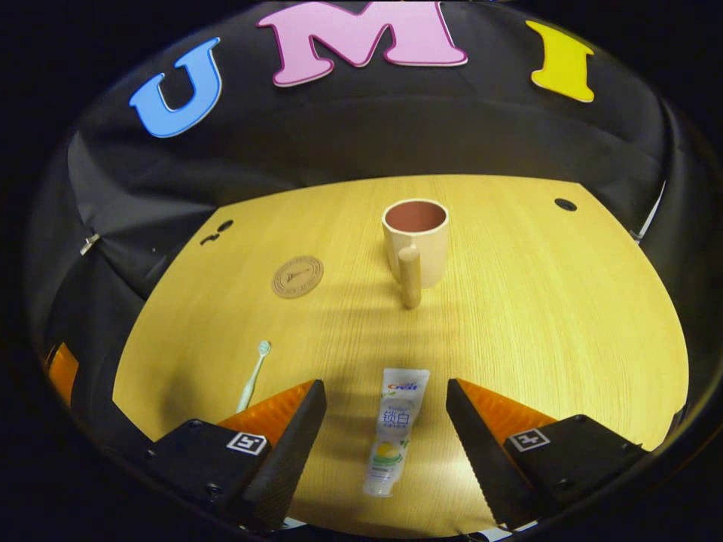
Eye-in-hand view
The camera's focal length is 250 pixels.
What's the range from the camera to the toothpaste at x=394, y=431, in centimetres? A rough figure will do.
19 centimetres.

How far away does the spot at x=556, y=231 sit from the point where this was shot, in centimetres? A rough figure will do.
33 centimetres.

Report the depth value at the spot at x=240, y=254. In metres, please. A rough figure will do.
0.48 metres.

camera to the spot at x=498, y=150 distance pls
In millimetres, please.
418 millimetres.

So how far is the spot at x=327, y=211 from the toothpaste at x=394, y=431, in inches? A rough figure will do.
19 inches.

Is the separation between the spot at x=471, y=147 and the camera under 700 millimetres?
Yep.

